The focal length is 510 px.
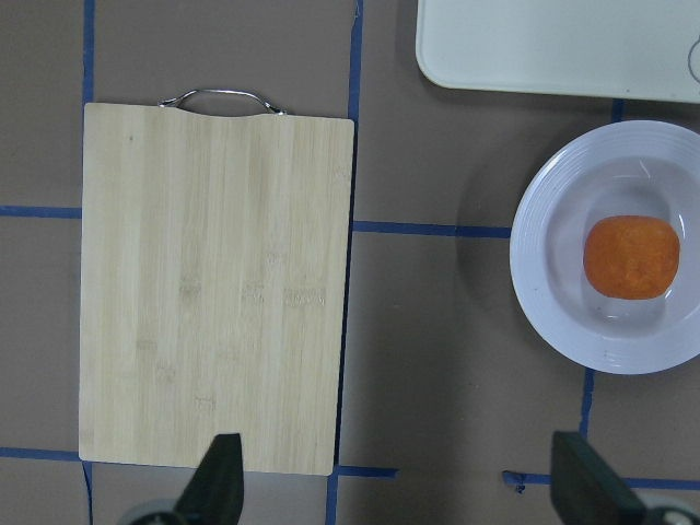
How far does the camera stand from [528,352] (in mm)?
483

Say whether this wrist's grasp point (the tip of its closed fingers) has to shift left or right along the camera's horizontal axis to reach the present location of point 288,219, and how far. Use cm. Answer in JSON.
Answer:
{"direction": "left", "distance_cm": 7.0}

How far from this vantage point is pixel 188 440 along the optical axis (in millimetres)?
472

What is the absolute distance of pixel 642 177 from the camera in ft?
1.478

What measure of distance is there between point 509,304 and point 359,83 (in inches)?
9.71

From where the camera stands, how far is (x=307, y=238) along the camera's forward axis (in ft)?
1.496

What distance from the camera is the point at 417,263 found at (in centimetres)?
47.4

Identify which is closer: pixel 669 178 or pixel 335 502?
pixel 669 178

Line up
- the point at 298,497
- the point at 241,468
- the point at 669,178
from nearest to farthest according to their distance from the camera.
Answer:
1. the point at 241,468
2. the point at 669,178
3. the point at 298,497

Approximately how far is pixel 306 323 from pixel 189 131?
19.9 cm

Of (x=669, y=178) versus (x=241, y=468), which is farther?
(x=669, y=178)

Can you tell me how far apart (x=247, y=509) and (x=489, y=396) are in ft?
0.853

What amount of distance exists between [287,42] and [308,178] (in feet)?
0.408

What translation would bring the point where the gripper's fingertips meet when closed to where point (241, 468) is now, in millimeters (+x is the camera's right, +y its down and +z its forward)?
(-45, 2, -12)

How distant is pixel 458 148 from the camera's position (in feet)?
1.520

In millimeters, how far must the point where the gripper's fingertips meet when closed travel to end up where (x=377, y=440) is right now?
350

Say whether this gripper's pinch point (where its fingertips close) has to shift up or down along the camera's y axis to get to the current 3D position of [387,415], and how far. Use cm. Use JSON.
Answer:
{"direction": "down", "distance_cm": 8.8}

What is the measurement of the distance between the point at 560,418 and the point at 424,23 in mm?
389

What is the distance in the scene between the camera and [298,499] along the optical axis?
0.496 metres

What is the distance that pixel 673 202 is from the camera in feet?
1.504

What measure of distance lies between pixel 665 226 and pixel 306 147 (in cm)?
30.5

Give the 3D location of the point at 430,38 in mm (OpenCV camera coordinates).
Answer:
(69, -200, 449)

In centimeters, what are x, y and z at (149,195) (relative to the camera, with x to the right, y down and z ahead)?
(-18.1, -6.2, 45.1)

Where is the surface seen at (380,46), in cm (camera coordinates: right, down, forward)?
(2.4, -19.5, 45.4)

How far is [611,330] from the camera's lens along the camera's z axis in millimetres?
459

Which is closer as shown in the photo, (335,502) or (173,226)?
(173,226)

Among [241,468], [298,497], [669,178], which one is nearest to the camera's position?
[241,468]
